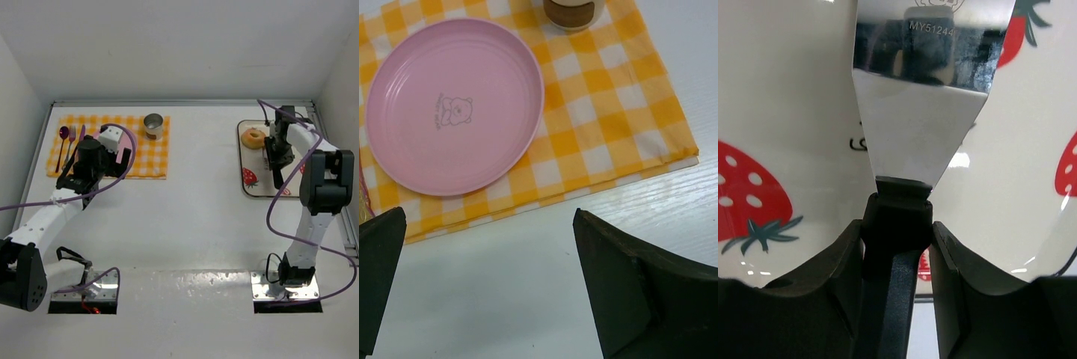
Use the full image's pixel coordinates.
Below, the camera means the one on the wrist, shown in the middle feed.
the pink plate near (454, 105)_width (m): 0.20
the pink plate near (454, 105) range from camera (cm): 33
